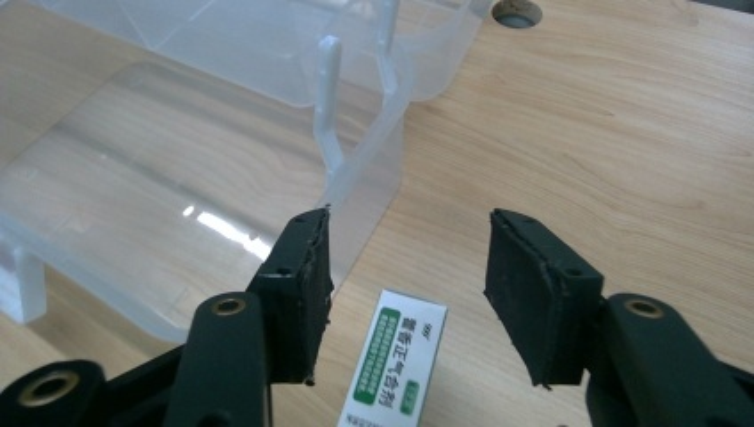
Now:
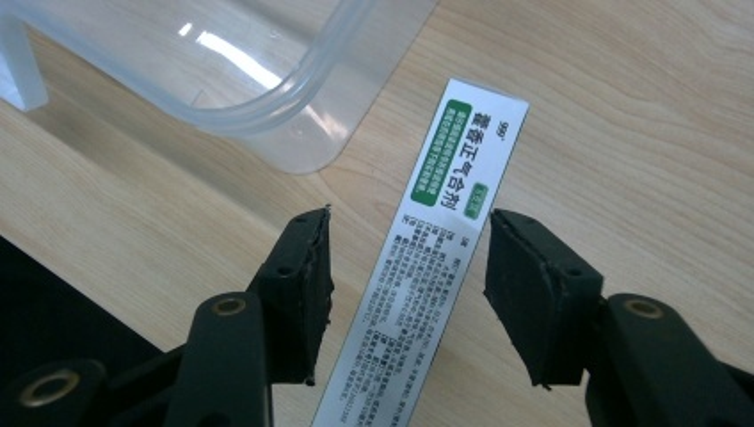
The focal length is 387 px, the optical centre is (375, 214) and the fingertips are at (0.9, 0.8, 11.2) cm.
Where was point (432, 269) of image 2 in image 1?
out of view
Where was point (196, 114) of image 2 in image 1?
[170, 330]
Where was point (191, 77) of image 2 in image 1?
[176, 276]
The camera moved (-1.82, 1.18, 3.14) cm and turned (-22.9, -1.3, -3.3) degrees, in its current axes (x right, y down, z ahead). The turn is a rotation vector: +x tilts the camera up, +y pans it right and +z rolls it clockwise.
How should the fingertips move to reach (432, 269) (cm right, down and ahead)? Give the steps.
Match in image 1: out of view, so can't triangulate
Depth by eye: about 12.4 cm
Right of the camera = (x - centre x) * depth / focal length = (432 - 375) * 12.4 / 387 = 1.8 cm
Down from the camera = (y - centre y) * depth / focal length = (269 - 214) * 12.4 / 387 = 1.8 cm
Offset = (right, down, depth) - fingertips = (1.8, 1.8, 12.4) - (0.9, 0.8, 11.2) = (0.9, 1.0, 1.2) cm
Between the fingers? maybe
